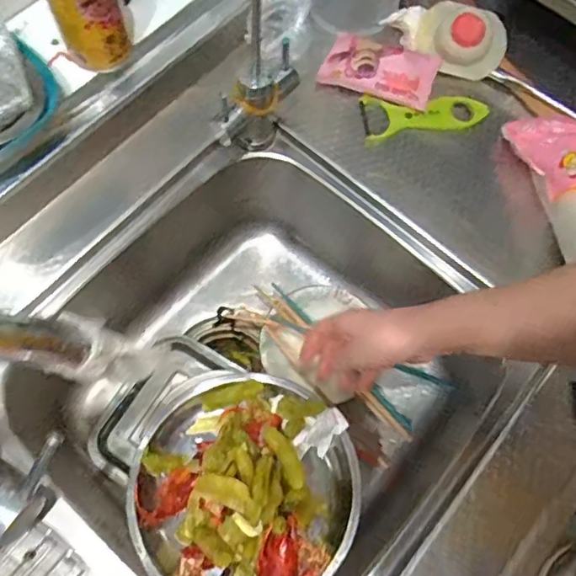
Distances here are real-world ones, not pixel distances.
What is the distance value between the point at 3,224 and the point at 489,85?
1.859ft

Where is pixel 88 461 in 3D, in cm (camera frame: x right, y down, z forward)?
(-23.3, 20.2, 64.8)

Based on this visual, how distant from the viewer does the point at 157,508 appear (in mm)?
407

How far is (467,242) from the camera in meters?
0.591

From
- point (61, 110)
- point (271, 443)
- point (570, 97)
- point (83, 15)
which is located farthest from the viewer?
point (570, 97)

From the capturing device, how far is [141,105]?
0.609 meters

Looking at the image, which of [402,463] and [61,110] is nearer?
[61,110]

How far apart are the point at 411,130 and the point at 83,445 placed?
53.0 cm

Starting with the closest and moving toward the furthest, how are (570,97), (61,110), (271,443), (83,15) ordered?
(271,443), (83,15), (61,110), (570,97)

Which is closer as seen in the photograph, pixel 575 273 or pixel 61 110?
pixel 575 273

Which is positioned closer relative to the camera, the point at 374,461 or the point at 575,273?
the point at 575,273

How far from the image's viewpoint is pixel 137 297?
2.570ft

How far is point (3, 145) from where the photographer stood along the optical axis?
0.514 metres

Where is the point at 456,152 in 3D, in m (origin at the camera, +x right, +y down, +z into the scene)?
(0.190, -0.152, 0.623)

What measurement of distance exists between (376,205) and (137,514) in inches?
15.35

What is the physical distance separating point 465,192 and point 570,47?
0.787 ft

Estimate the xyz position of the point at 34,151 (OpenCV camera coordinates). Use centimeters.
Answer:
(-24.9, -13.4, 54.3)

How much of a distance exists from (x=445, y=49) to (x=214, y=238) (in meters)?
0.381

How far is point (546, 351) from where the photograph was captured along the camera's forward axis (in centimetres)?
41.3

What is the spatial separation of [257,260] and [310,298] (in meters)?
0.107

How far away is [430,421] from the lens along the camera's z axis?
2.211 feet

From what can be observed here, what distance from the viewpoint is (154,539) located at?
404 millimetres

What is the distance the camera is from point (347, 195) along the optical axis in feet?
2.023
